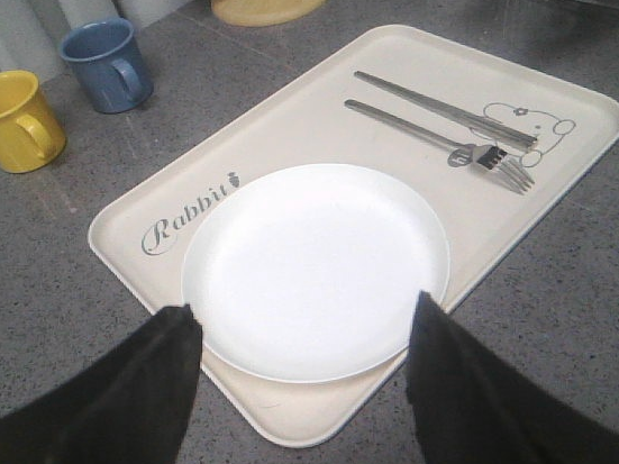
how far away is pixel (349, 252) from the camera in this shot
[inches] 15.6 in
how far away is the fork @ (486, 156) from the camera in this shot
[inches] 16.8 in
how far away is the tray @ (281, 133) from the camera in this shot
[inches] 19.7 in
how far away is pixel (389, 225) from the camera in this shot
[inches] 16.0 in
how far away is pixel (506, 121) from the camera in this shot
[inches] 18.3 in
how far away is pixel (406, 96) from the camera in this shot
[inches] 20.0 in
